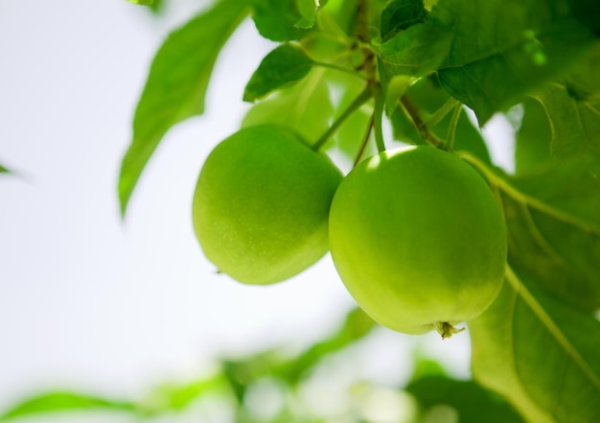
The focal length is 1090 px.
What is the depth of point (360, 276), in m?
0.324
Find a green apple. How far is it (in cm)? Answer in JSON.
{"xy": [418, 240], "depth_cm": 31.5}
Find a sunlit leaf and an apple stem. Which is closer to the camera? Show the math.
Sunlit leaf: at (297, 107), depth ≈ 45.6 cm
Apple stem: at (379, 117), depth ≈ 37.9 cm
Comparison: 37.9 < 45.6
Closer: apple stem
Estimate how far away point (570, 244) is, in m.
0.426
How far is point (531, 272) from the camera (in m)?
0.427
